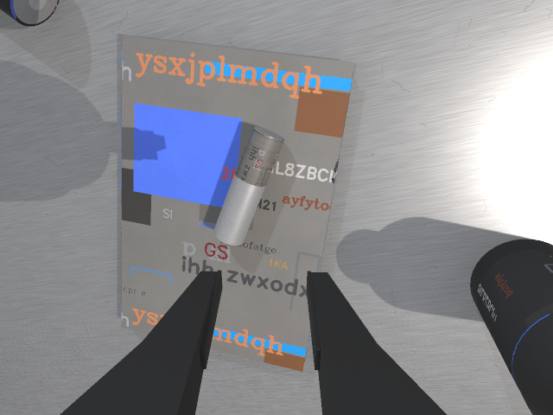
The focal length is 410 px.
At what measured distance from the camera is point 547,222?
0.216m

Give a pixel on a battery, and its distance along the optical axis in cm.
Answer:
[248, 185], 21.4 cm

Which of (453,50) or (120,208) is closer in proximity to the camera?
(453,50)

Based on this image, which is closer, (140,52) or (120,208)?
(140,52)

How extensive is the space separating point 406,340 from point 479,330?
42 mm

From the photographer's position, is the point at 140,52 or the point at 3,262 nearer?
the point at 140,52

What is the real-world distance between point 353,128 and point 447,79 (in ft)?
0.172

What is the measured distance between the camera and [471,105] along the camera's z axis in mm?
209

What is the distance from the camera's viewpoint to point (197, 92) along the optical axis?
22.5 cm

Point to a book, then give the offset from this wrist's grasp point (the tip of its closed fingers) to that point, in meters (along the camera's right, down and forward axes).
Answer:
[193,173], offset (-0.046, -0.039, 0.131)

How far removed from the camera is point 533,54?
197 mm

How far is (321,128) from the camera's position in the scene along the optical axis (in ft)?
0.709

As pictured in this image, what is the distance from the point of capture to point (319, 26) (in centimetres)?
21.3

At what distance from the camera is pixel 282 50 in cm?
22.0

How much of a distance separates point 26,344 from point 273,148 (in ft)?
0.871

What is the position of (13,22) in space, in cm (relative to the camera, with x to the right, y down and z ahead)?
(-16.1, -11.3, 24.8)

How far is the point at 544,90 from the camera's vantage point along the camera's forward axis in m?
0.200

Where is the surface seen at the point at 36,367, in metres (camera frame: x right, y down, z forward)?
(-0.193, 0.129, 0.326)

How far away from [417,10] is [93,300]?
278 millimetres
